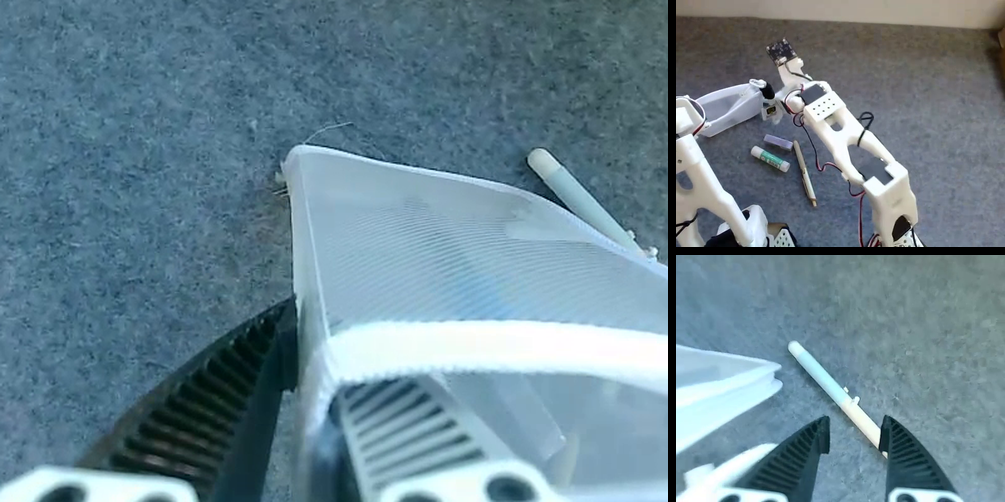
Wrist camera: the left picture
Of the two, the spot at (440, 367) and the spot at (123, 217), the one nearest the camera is the spot at (440, 367).
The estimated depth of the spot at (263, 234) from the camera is 28.9cm.
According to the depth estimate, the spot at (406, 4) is 30.5cm from the camera.
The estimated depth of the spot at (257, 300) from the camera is 28.6cm.
